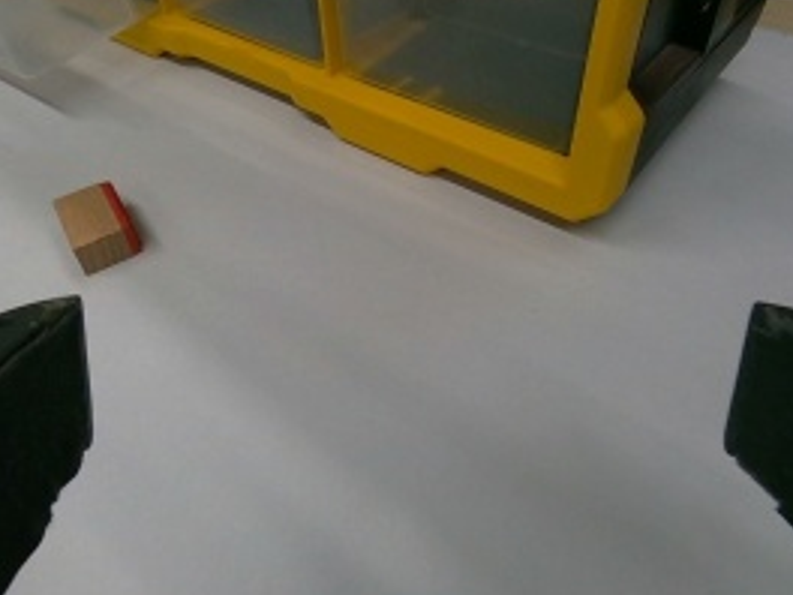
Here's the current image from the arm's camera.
Before I do anything, I need to know how wide the small wooden block is.
2.5 cm
